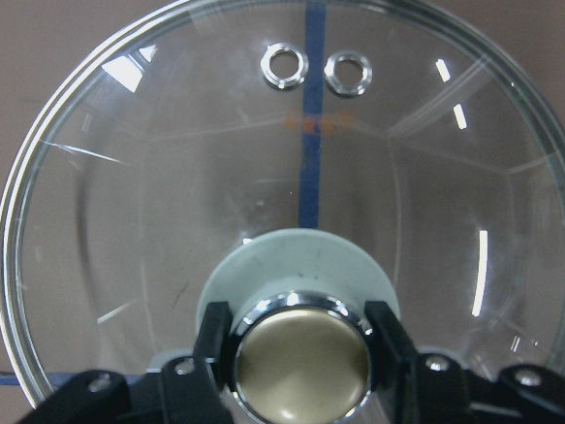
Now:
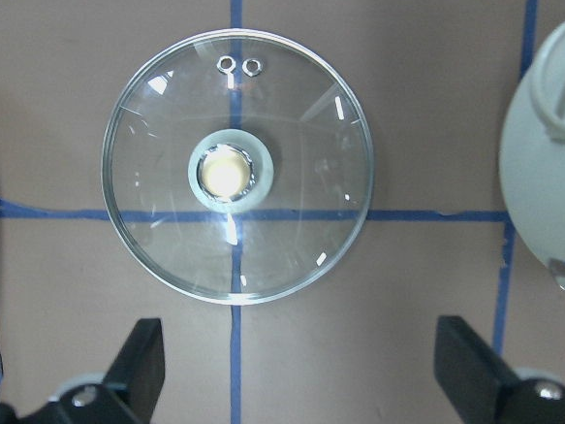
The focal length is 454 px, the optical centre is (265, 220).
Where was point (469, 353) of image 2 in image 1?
on the gripper
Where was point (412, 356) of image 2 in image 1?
out of view
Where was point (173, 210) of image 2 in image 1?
hidden
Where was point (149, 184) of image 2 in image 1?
[166, 332]
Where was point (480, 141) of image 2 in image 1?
out of view
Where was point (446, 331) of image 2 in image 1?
on the gripper
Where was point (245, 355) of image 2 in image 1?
out of view
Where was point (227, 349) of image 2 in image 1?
out of view
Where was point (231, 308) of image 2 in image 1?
out of view
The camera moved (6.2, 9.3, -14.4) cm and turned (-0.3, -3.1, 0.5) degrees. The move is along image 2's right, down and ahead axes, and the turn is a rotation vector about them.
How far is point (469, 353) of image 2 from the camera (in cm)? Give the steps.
Match in image 1: it moves with the camera, so can't triangulate
Depth ≈ 11.9 cm
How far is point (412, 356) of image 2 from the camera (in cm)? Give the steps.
Match in image 1: out of view, so can't triangulate
Depth ≈ 41.6 cm
